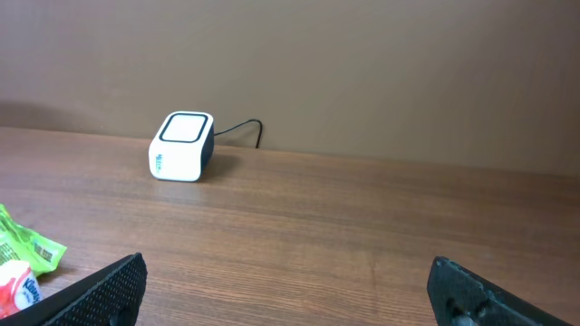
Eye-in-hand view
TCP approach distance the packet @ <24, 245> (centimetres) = 17.6
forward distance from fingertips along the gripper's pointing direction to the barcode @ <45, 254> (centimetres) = 16.7
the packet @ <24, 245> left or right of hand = left
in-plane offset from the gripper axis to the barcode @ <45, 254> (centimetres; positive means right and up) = (-25.8, -14.6)
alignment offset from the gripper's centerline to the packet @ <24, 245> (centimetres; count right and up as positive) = (-28.6, -14.3)
